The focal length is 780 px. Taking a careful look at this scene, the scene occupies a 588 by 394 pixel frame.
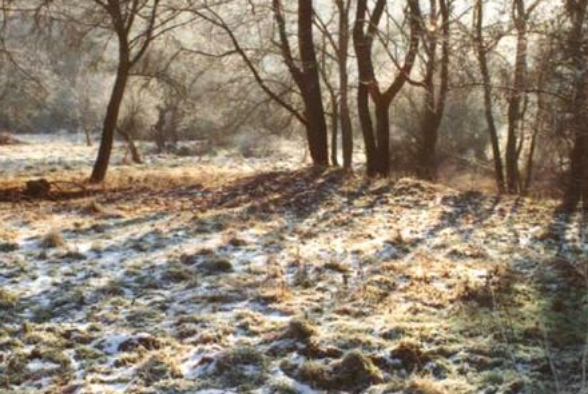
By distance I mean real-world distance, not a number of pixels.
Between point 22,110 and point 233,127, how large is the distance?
29825 mm

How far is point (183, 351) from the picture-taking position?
18.9ft

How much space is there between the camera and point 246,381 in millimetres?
5319

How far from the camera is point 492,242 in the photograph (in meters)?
9.98

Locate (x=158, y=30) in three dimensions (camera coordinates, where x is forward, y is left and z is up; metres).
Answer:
(20.40, 3.57, 4.40)

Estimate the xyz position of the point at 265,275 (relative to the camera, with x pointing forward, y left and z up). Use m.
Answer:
(7.67, 0.28, -0.77)

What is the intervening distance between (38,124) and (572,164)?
162 feet

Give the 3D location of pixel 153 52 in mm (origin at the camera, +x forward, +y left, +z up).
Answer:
(23557, 4282, 4391)

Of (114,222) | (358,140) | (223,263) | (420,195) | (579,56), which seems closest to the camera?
(579,56)

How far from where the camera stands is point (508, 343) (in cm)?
597

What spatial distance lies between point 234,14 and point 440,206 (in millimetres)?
8236

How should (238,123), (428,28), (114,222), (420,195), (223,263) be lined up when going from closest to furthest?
1. (428,28)
2. (223,263)
3. (114,222)
4. (420,195)
5. (238,123)

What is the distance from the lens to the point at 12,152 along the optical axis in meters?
33.7

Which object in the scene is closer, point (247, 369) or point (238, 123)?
point (247, 369)

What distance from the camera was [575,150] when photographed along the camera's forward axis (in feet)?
41.6

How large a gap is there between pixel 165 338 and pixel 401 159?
2491 cm

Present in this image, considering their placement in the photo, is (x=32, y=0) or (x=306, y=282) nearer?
(x=306, y=282)

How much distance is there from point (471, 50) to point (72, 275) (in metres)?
4.21

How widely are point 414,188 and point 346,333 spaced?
8.02 m

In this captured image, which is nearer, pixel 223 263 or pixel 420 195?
pixel 223 263

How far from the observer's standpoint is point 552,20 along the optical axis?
20.0 ft

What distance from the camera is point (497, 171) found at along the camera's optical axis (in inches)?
863

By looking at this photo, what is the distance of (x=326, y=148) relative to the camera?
17518 millimetres
